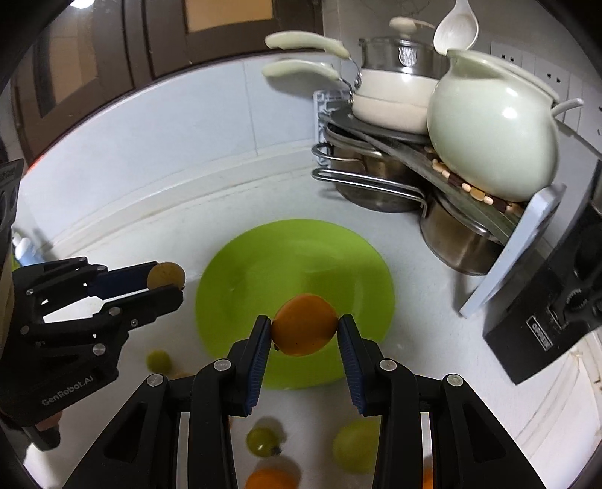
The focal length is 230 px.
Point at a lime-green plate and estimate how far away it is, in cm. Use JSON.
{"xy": [241, 271], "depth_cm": 28.3}
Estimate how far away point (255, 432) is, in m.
0.15
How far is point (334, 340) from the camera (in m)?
0.21
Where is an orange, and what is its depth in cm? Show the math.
Position in the image: (305, 325)
Edges: (278, 349), (329, 303)
Apparent span = √((329 - 278)² + (349 - 303)²) = 69 px
Physical span ≈ 3.7 cm
Distance = focal length · physical span / apparent span = 230 · 3.7 / 69 = 12.3 cm
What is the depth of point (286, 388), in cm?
17.6
